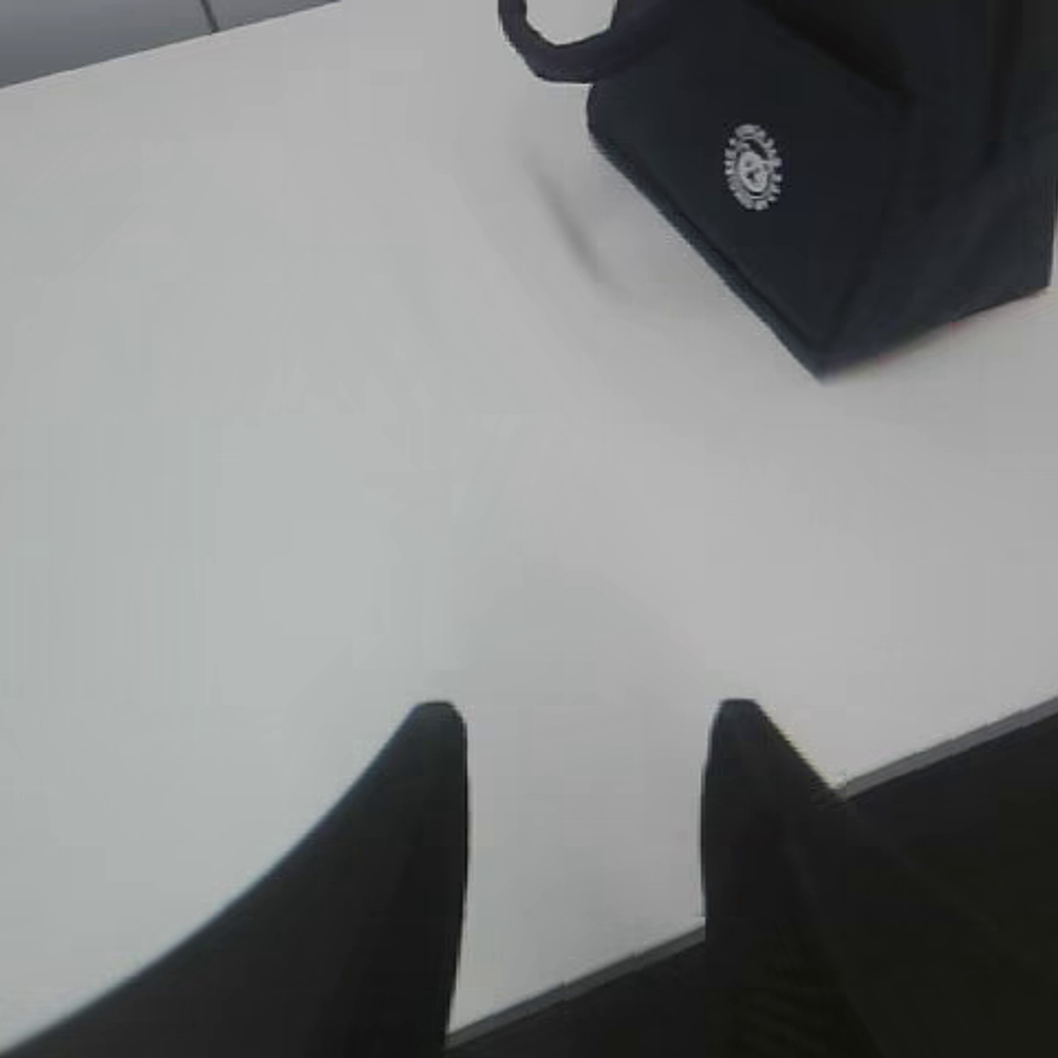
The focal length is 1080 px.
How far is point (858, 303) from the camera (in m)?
0.430
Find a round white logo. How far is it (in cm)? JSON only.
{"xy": [757, 168], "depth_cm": 44.6}
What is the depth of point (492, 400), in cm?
47.2
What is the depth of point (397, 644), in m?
0.401
